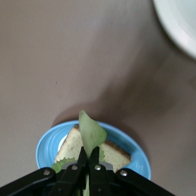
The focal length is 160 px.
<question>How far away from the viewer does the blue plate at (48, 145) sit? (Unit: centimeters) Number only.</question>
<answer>26.7</answer>
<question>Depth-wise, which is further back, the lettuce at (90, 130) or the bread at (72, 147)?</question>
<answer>bread</answer>
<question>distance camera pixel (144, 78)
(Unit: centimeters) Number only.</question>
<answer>21.0</answer>
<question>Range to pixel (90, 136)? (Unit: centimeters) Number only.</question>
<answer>15.5</answer>
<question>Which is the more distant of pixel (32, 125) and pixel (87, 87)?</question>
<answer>pixel (32, 125)</answer>
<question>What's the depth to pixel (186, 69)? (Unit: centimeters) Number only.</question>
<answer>19.3</answer>
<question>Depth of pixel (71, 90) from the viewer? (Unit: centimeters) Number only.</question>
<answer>24.0</answer>
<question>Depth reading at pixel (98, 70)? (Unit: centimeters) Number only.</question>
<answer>21.8</answer>
